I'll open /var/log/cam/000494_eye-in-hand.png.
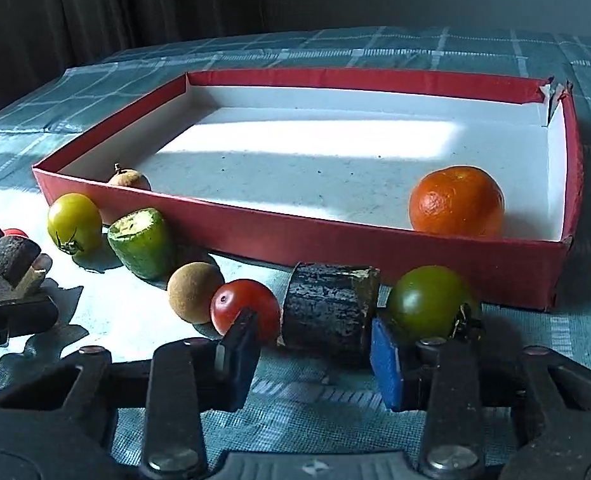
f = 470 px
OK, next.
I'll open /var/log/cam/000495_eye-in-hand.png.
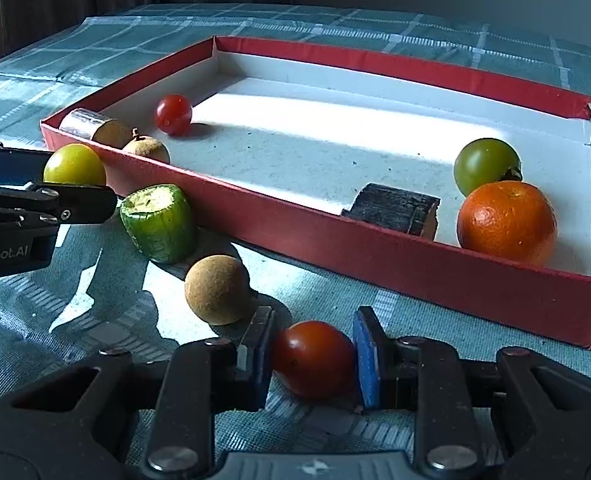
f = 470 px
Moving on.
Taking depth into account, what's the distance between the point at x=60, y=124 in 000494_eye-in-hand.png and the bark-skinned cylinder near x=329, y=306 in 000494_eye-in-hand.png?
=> 43.2 cm
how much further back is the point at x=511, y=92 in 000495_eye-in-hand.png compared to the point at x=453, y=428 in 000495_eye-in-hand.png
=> 22.2 cm
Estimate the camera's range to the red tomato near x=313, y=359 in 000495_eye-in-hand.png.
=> 12.1 cm
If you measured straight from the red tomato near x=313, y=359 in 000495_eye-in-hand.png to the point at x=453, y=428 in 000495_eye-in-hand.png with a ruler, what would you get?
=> 6.0 cm
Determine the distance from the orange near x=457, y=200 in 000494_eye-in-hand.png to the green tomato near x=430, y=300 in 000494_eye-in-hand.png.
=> 6.2 cm
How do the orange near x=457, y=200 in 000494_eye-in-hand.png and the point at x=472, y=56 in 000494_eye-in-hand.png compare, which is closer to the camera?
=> The orange near x=457, y=200 in 000494_eye-in-hand.png
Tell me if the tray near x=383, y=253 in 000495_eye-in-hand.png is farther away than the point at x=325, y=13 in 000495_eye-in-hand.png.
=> Nope
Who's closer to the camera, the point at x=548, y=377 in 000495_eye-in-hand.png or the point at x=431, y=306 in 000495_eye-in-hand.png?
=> The point at x=548, y=377 in 000495_eye-in-hand.png
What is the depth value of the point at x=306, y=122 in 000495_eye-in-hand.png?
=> 30.5 cm
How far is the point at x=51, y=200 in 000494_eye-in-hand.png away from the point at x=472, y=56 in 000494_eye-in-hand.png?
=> 42.4 cm
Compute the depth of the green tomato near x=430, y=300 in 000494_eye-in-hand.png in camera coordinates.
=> 15.0 cm
